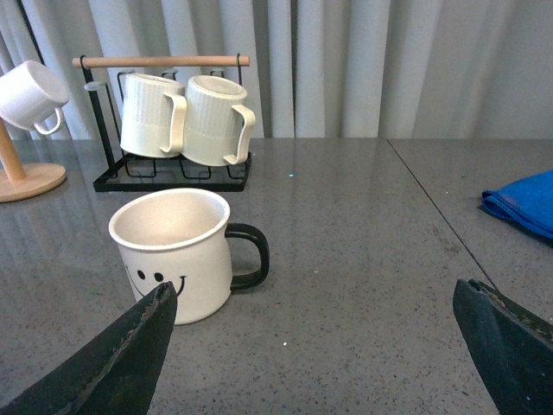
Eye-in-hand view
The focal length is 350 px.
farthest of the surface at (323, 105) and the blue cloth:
The surface at (323, 105)
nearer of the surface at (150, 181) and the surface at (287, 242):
The surface at (287, 242)
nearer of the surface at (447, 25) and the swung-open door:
No swung-open door visible
